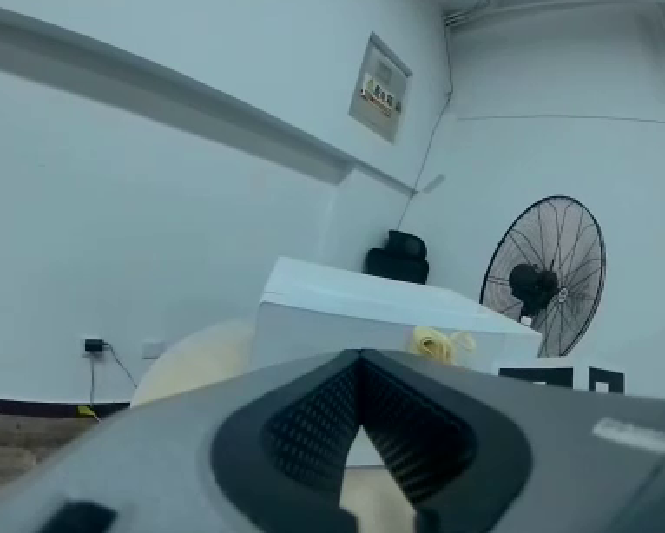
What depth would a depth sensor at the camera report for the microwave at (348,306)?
Approximately 34.1 cm.
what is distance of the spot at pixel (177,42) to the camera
Maybe 64.4 cm.
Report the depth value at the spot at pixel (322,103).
Somewhere near 108.9 cm.
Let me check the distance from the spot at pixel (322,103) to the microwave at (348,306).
111.2 cm or so.
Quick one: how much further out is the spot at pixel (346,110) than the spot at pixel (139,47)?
60.7 cm farther.
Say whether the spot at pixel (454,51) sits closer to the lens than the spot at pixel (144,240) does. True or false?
false
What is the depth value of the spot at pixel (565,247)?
Around 84.6 cm.
